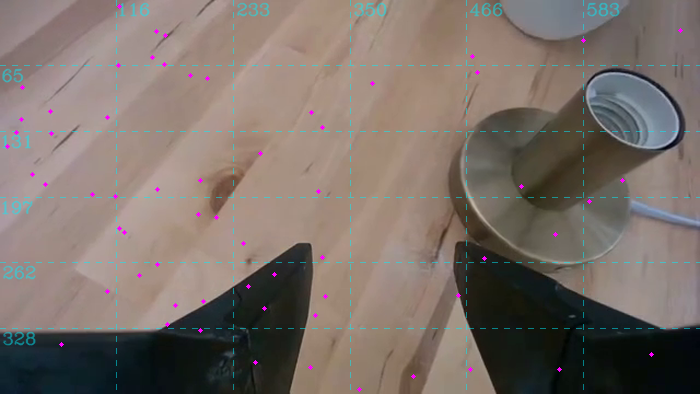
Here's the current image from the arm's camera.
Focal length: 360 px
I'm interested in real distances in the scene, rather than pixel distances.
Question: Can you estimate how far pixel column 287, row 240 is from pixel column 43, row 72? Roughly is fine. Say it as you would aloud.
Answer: one hundred ninety-two millimetres

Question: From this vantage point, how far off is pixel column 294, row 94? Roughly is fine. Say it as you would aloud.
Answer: two hundred twenty-seven millimetres

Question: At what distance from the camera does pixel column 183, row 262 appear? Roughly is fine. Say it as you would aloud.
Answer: one hundred seventy-nine millimetres

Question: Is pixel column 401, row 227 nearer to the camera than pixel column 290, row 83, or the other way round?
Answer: pixel column 401, row 227

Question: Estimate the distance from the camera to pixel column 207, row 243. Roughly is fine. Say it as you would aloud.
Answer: one hundred eighty-three millimetres

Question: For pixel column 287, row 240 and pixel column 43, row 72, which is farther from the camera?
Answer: pixel column 43, row 72

